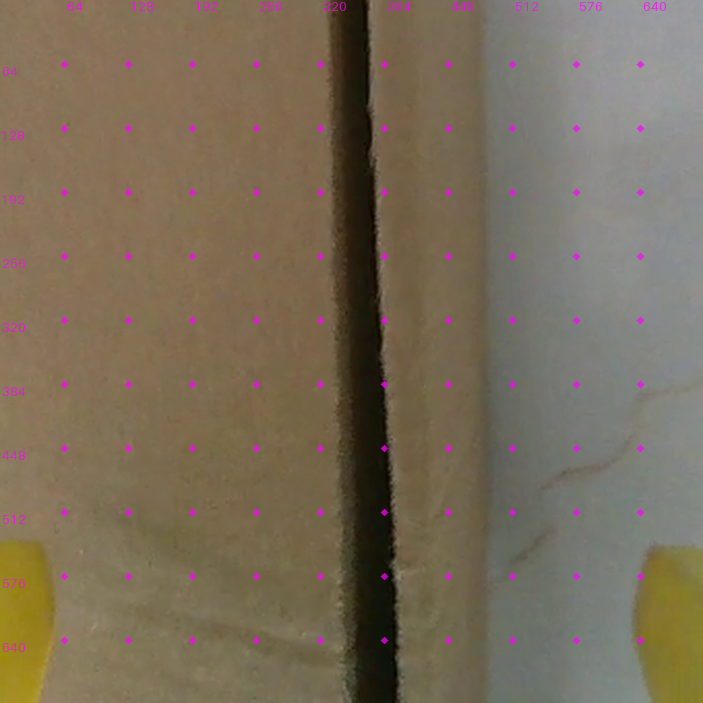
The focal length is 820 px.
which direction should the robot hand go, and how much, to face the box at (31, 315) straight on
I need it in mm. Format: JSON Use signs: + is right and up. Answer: {"right_mm": -40, "up_mm": 23}
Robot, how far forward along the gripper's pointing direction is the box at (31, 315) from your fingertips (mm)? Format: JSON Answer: {"answer_mm": 22}
